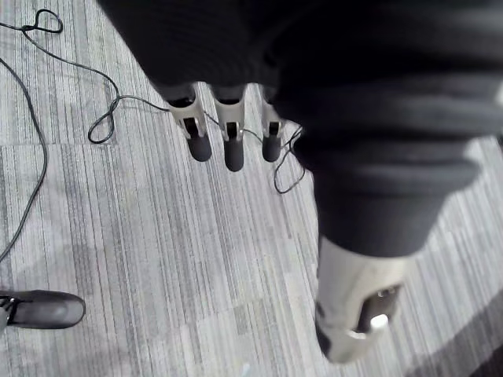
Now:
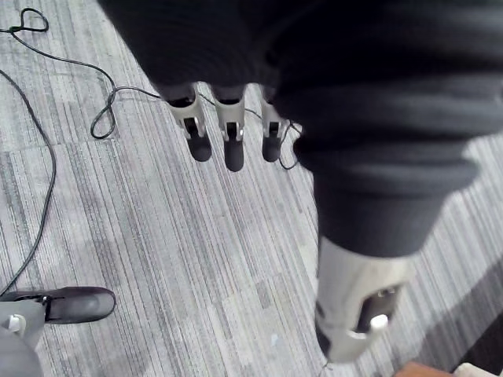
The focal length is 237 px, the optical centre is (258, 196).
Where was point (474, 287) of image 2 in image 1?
[458, 334]
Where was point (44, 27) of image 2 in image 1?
[58, 28]
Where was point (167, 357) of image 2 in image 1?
[130, 375]
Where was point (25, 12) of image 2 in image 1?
[41, 13]
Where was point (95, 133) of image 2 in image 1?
[92, 137]
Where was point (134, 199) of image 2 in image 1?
[121, 206]
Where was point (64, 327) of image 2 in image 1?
[28, 332]
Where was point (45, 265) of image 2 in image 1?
[19, 265]
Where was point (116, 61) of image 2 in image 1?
[125, 70]
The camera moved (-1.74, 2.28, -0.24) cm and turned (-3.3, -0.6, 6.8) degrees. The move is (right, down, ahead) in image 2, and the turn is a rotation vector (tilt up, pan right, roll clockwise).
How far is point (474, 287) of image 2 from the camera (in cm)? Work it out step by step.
Match in image 1: (458, 334)
Lens distortion: small
With the camera's turn undone = (458, 334) rotated by (3.3, 0.6, -6.8) degrees = (470, 294)
Shift in y = 294 - 287 = 7 px, too small to triangulate
Estimated depth ≈ 110.6 cm
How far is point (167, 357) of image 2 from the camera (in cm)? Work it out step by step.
Match in image 1: (130, 375)
Lens distortion: small
With the camera's turn undone = (130, 375) rotated by (3.3, 0.6, -6.8) degrees = (159, 366)
Shift in y = 366 - 357 = 9 px, too small to triangulate
Estimated depth ≈ 52.2 cm
